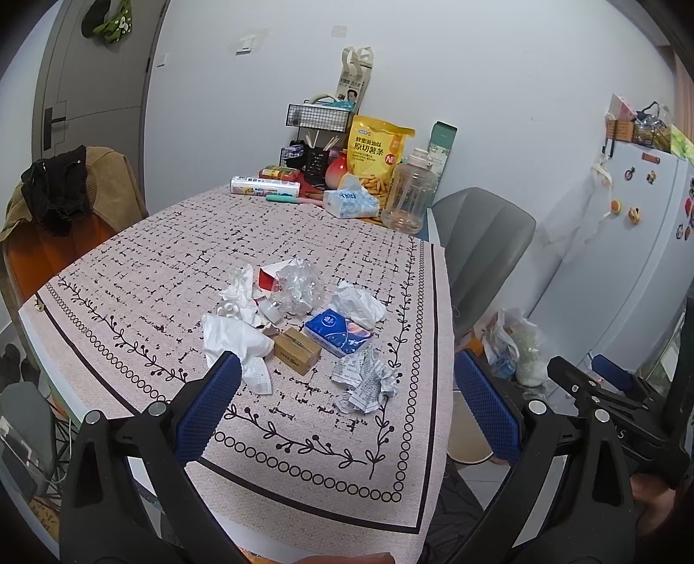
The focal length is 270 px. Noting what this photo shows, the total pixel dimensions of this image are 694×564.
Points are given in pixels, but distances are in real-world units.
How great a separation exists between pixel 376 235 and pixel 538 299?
107.8 cm

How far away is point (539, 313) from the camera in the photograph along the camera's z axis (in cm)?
108.3

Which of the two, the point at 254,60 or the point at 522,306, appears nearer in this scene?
the point at 254,60

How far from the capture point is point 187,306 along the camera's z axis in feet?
1.043

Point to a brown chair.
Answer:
(52, 254)

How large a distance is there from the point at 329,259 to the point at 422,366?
10.42 inches

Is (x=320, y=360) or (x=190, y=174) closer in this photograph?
(x=320, y=360)

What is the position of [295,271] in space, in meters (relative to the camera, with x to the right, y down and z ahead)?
(-0.067, -0.008, 0.346)

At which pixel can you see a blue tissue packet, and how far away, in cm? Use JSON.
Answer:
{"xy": [338, 332], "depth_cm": 31.8}

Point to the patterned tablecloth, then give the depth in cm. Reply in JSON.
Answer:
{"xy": [143, 282], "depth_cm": 32.5}

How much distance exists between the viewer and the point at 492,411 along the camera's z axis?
7.6 cm

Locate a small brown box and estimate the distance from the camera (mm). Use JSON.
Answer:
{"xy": [297, 350], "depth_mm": 276}

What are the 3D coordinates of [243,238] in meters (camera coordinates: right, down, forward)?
(-0.203, -0.077, 0.496)

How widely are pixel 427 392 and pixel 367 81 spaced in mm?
1094

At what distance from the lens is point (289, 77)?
37.12 inches

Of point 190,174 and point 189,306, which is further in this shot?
point 190,174

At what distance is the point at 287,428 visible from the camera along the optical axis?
22.3cm

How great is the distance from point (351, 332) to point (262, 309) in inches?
4.52

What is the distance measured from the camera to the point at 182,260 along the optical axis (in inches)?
15.39

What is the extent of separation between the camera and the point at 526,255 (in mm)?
1059

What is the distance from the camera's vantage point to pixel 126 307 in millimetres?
277
